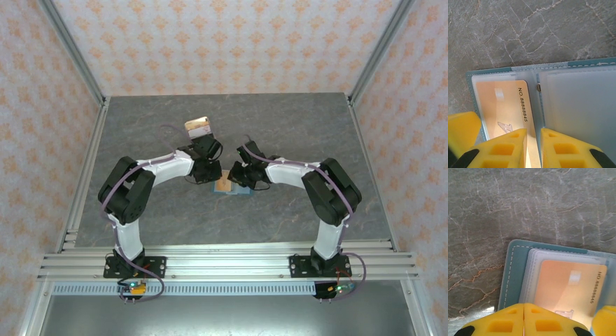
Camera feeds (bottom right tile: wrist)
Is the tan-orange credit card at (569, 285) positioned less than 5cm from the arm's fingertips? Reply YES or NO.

YES.

